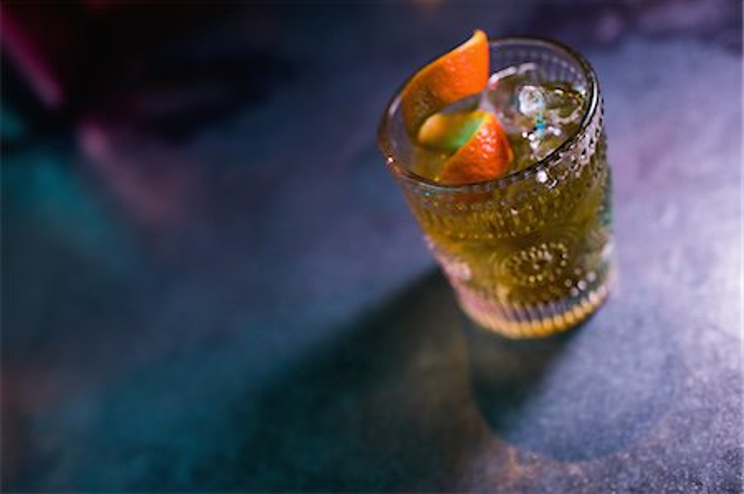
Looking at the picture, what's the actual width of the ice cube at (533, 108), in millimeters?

37 millimeters

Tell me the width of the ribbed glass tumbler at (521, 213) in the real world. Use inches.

3.0 inches

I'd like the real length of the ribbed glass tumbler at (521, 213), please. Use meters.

0.116 meters

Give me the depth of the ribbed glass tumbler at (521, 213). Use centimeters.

48.7 centimeters

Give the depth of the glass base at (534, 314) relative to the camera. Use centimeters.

53.5 centimeters

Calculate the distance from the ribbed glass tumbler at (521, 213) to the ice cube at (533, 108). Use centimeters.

4.3 centimeters

